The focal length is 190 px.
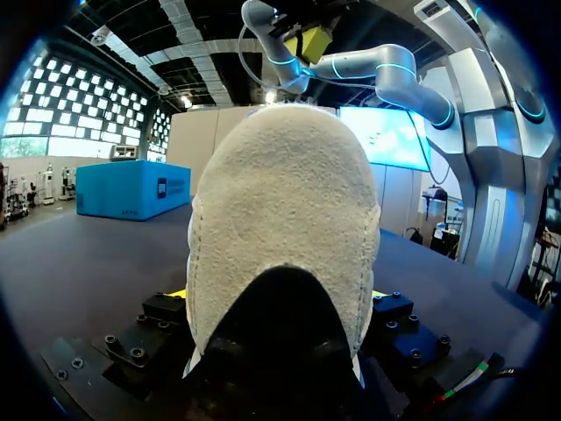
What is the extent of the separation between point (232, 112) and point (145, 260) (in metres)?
2.558

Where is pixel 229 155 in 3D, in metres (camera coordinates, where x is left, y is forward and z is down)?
(0.018, 0.062, -0.021)

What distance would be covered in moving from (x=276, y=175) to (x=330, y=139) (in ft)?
0.078

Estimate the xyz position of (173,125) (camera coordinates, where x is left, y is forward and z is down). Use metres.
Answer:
(1.584, 2.236, -1.340)

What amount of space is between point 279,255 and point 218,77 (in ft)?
18.883

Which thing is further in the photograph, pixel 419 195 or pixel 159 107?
pixel 159 107

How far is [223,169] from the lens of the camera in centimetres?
6.2

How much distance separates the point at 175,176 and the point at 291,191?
58.6 centimetres

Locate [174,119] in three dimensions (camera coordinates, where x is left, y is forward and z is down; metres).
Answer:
(1.578, 2.216, -1.439)

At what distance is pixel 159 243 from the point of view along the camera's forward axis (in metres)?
0.243

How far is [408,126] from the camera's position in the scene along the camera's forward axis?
1.399 metres

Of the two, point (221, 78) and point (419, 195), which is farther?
point (221, 78)

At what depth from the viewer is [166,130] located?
16.973ft

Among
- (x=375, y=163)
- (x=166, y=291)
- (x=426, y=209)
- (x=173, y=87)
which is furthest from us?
(x=173, y=87)

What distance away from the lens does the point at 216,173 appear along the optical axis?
0.205 ft

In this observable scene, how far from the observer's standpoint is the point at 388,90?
337 mm

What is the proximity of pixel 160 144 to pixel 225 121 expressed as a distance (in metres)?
4.644

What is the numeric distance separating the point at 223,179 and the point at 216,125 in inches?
104.52

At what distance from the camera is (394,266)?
23.2 cm

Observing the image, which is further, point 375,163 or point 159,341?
point 375,163

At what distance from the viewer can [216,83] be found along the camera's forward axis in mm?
4245

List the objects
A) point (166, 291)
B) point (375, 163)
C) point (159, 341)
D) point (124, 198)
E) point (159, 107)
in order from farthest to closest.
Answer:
point (159, 107) > point (375, 163) > point (124, 198) > point (166, 291) > point (159, 341)

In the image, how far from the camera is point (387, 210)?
230.4 centimetres
